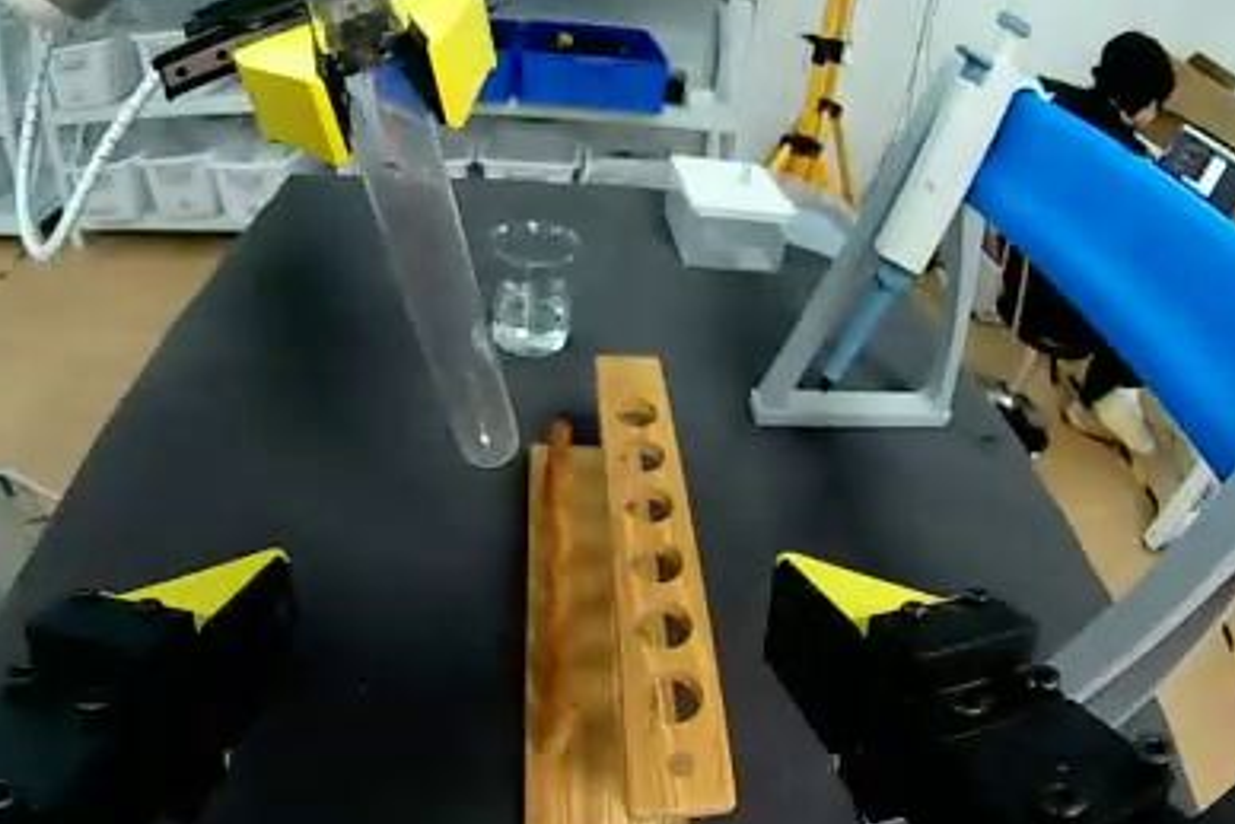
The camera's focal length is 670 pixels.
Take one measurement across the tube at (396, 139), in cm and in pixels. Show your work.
Real size ~ 1.9 cm
Edges: (353, 151), (437, 129)
Size in pixels = sqrt((437 - 353)**2 + (151 - 129)**2) = 87 px
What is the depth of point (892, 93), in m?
2.250
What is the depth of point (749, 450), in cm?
42.8
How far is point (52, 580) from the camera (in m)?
0.295
